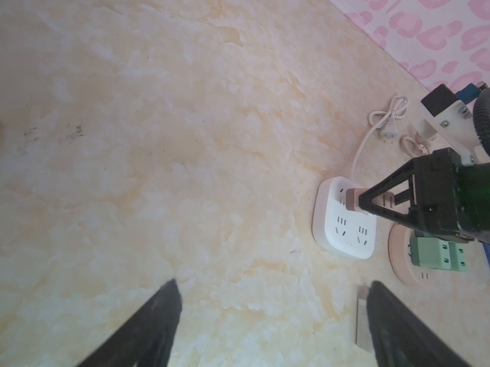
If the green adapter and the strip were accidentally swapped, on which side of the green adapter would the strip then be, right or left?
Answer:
Right.
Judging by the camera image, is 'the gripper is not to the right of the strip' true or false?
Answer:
True.
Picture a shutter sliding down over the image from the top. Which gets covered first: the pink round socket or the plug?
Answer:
The plug.
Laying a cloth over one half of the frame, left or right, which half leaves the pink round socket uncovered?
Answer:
Left.
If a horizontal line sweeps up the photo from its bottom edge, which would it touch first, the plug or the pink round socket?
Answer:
The pink round socket.
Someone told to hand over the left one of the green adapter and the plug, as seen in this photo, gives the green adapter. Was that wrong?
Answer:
Yes.
